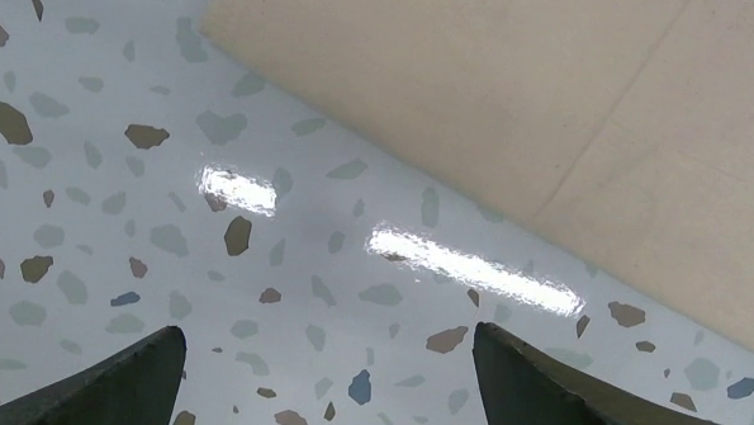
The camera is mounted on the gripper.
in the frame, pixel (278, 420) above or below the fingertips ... below
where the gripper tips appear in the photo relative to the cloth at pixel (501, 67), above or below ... below
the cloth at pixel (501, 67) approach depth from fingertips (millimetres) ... 110
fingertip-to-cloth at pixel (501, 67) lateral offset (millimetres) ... 68 to the right
